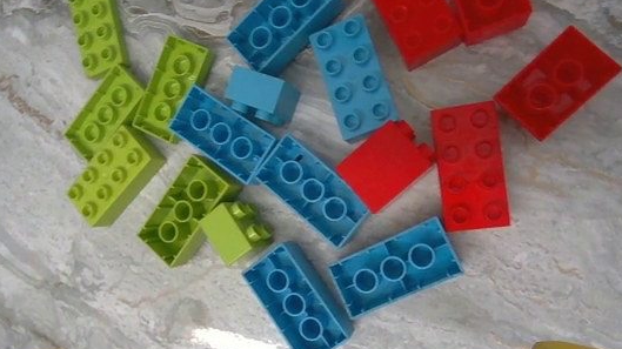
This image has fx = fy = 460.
If a person described the red bricks at (470, 167) as being to the left of the lime green bricks at (113, 170) here, did they get it right?

no

If you widened the canvas to add room next to the red bricks at (470, 167) on the side away from the light blue bricks at (312, 188), which edge would you extend, right or left?

right

If the light blue bricks at (312, 188) were moved halfway toward the lime green bricks at (113, 170), would it then be left of the lime green bricks at (113, 170) in the camera's view?

no

